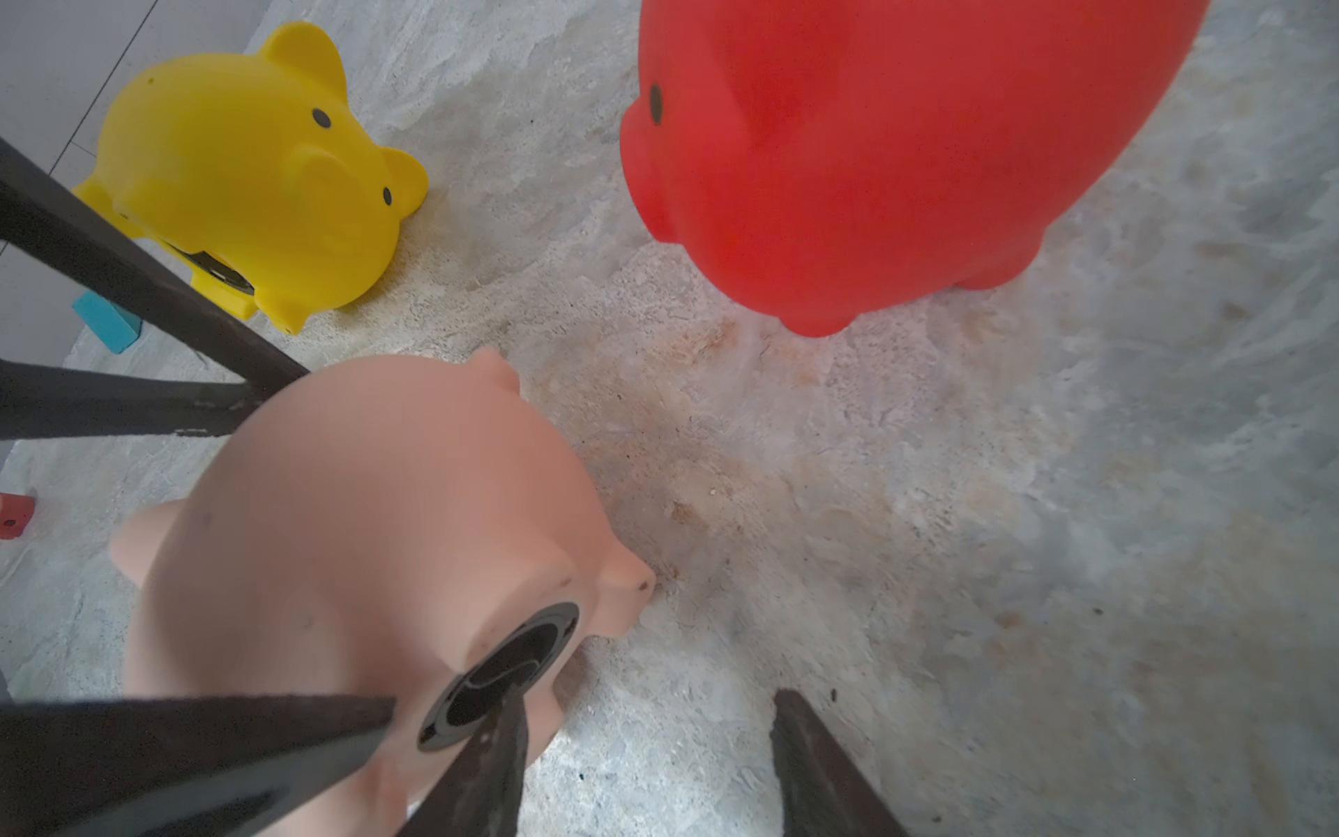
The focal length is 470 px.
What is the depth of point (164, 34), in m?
0.480
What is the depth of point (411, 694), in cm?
8.7
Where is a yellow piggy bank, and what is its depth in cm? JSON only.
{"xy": [239, 169], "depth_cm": 19.4}
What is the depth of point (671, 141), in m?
0.106
